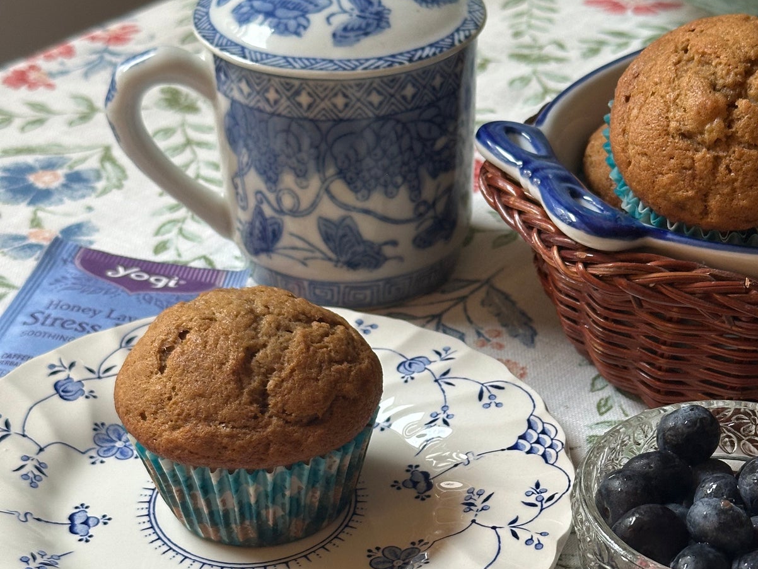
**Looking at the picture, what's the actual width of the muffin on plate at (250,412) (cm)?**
It's about 7 centimetres across.

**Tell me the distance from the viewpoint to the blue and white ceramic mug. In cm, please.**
About 55 centimetres from the camera.

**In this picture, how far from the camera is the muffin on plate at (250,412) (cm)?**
Roughly 49 centimetres.

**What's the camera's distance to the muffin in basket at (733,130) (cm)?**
That's 51 centimetres.

